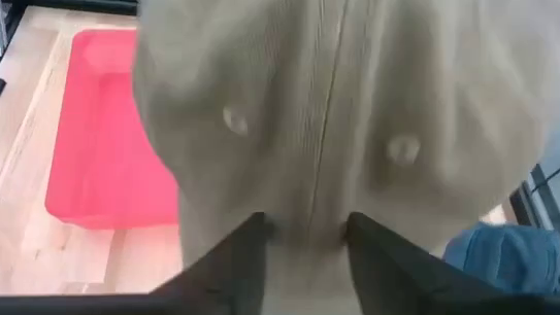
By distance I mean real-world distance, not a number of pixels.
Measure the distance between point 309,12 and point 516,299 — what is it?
0.218ft

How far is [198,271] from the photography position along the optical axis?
0.211 feet

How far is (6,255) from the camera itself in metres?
0.344

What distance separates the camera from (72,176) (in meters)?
0.366

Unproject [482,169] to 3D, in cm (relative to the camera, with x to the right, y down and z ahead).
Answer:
(6.1, 0.4, 10.0)

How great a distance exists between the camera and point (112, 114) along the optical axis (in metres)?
0.447

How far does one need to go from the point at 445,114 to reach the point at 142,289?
0.356 meters

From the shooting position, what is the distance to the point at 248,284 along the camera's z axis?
6.8cm

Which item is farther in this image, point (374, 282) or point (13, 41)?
point (13, 41)

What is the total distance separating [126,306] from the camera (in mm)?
34

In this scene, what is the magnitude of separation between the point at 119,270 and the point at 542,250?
481 mm

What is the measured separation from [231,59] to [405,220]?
0.075 m

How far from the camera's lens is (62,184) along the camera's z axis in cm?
33.6

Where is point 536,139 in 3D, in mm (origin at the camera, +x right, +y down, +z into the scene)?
(80, -6, 103)

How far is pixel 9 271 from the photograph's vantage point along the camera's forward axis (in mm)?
338

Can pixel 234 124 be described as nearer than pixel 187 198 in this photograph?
Yes

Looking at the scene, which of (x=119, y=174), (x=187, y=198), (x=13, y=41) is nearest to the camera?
(x=187, y=198)

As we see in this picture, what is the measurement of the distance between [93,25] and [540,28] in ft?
1.920

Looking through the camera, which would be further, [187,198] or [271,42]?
[187,198]

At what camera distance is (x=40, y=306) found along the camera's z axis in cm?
3.3

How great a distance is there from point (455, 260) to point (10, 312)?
0.417 meters

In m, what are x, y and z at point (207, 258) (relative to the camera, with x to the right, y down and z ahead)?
(-0.015, 0.021, 0.069)

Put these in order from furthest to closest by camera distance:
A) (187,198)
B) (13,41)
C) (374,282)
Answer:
(13,41) > (187,198) > (374,282)
